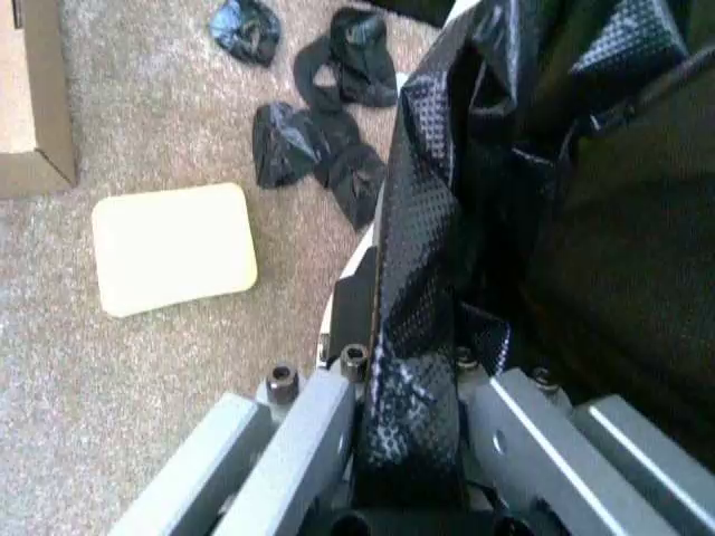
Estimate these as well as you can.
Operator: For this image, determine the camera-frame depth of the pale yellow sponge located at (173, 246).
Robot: 282 mm
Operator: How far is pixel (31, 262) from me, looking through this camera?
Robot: 272 mm
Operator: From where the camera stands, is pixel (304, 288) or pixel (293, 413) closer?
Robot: pixel (293, 413)
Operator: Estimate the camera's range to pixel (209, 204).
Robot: 293 mm
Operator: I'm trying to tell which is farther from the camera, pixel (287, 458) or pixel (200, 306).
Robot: pixel (200, 306)
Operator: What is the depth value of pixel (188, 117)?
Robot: 321 mm
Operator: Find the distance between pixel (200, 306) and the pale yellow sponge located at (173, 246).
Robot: 44 mm
